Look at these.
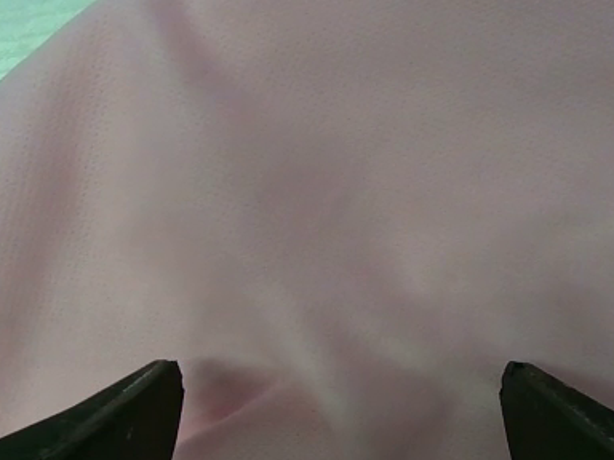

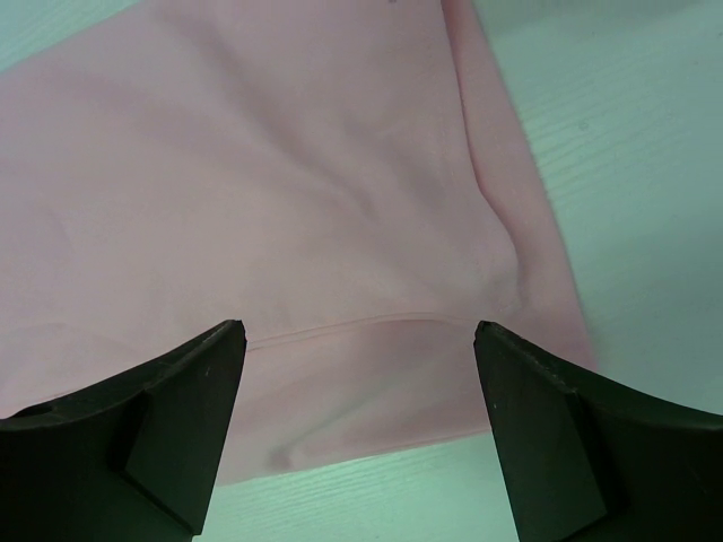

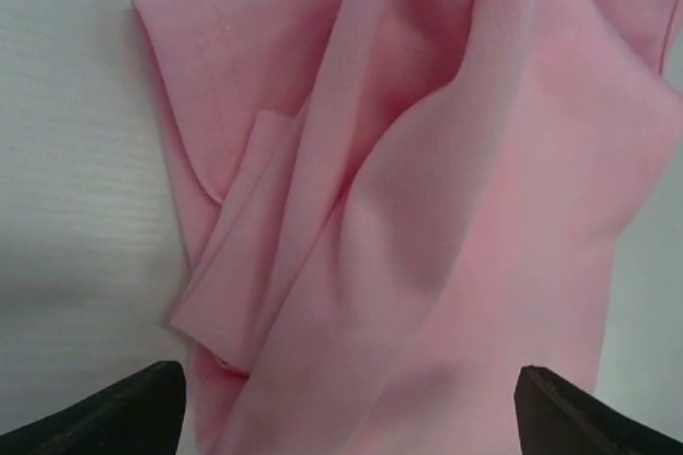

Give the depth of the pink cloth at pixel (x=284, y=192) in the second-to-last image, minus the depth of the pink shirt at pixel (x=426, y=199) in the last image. 7.9 centimetres
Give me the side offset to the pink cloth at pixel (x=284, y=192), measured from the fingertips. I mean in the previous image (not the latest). Left 3.7 centimetres
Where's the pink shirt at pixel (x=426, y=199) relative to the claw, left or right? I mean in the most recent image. Right
